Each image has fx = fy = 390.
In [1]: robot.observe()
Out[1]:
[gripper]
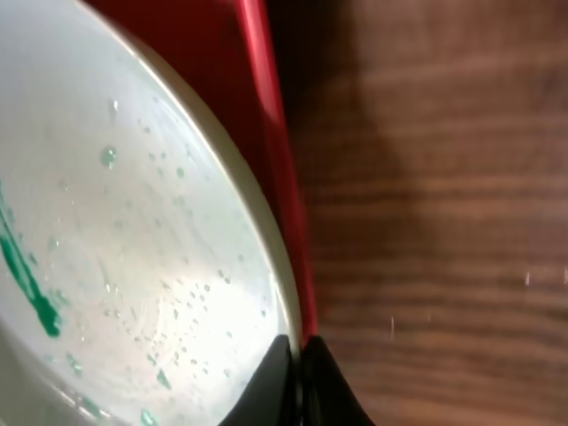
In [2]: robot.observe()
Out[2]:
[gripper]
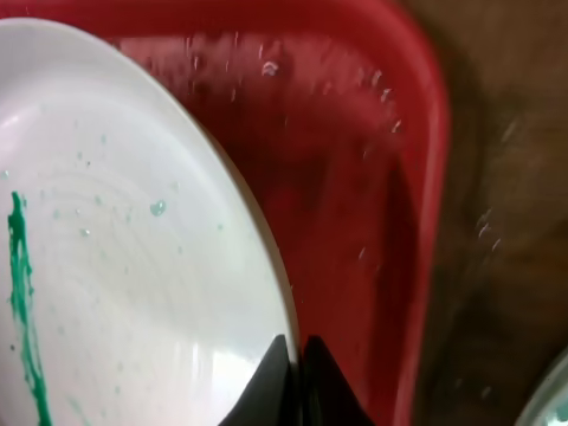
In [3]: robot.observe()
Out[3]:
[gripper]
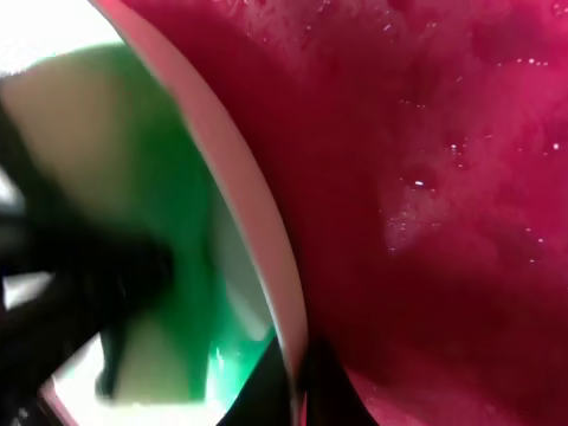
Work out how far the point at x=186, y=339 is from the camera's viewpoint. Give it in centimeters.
~10.8 centimetres
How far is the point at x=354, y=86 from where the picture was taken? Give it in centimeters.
~7.1 centimetres
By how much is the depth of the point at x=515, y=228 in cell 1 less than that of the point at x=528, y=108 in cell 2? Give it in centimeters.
2.3 centimetres
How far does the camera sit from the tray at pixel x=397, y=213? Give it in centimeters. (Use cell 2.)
~12.3 centimetres
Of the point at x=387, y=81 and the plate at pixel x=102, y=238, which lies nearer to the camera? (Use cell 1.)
the point at x=387, y=81
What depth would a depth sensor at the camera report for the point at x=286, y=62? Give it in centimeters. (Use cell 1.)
~9.0 centimetres
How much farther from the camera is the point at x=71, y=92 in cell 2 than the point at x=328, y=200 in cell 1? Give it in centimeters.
2.4 centimetres
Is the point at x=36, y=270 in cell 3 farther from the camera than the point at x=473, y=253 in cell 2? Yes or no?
no
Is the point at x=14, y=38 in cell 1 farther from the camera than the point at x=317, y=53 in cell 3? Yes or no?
yes
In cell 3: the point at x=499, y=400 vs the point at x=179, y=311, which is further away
the point at x=179, y=311
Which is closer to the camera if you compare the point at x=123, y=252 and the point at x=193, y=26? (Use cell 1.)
the point at x=193, y=26
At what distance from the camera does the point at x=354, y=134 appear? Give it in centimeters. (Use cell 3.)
~7.4 centimetres
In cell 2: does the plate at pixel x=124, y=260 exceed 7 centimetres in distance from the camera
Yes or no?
yes
